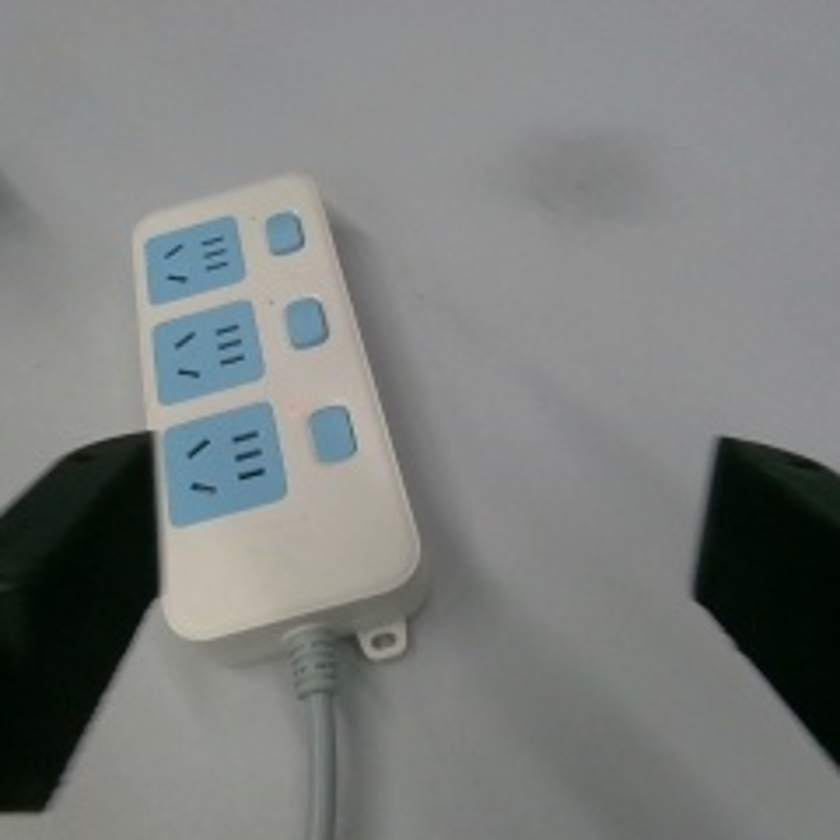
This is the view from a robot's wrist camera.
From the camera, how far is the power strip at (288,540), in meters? 0.202
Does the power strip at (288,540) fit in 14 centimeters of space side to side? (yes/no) yes
